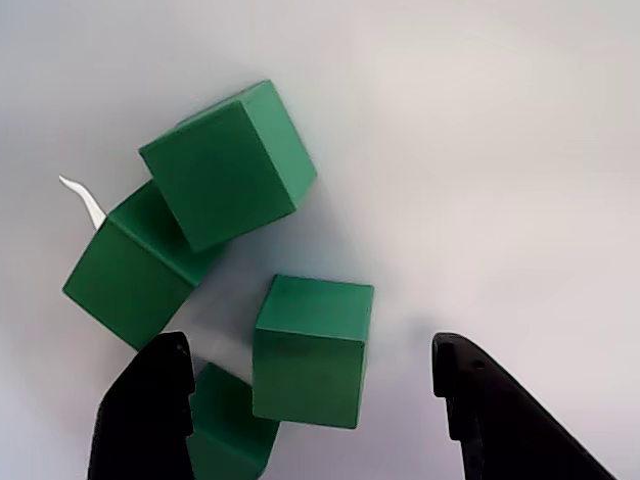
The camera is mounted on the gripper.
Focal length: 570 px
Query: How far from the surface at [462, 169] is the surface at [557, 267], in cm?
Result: 3.1 cm
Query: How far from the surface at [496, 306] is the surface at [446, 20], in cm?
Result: 6.2 cm
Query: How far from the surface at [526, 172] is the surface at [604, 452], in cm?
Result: 9.0 cm
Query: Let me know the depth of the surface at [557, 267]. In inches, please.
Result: 4.4 in
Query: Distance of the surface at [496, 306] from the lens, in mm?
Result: 118 mm
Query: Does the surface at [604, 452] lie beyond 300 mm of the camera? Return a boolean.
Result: false
